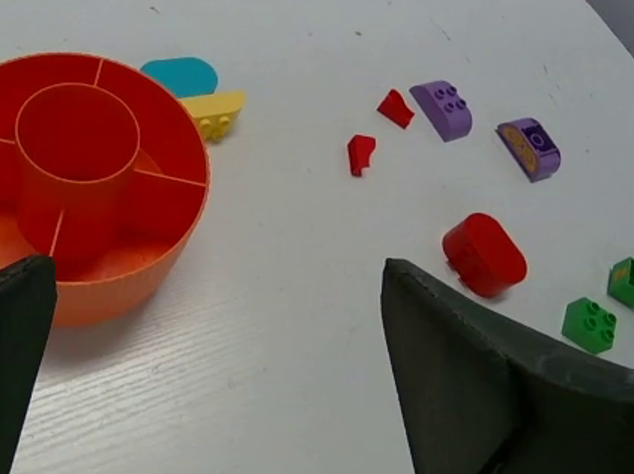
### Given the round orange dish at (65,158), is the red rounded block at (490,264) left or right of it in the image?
right

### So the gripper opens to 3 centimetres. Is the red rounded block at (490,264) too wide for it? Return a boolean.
true

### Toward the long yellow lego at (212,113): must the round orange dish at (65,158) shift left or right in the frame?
right

